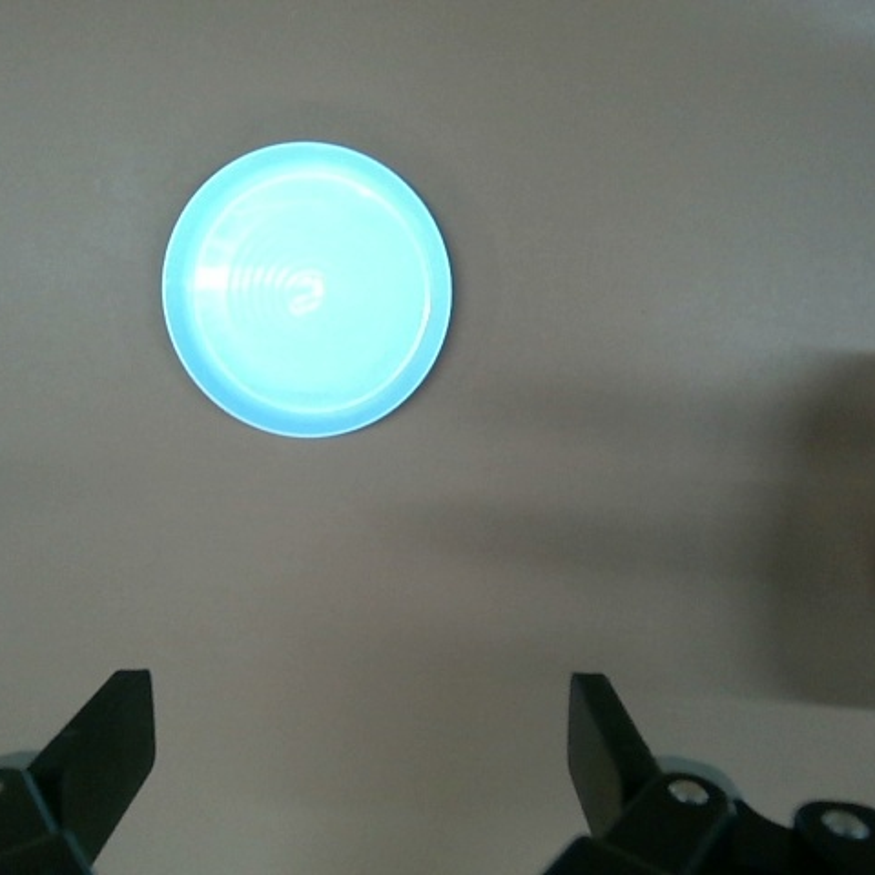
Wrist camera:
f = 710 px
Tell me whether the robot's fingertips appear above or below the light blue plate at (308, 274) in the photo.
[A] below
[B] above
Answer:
[A] below
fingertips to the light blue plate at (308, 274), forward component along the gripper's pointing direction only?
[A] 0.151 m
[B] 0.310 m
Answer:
[B] 0.310 m
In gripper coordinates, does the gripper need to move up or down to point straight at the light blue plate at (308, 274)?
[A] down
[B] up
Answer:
[B] up
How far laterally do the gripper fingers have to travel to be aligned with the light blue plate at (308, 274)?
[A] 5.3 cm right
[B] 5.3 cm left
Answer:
[B] 5.3 cm left
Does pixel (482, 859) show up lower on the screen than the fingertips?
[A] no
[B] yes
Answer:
[B] yes
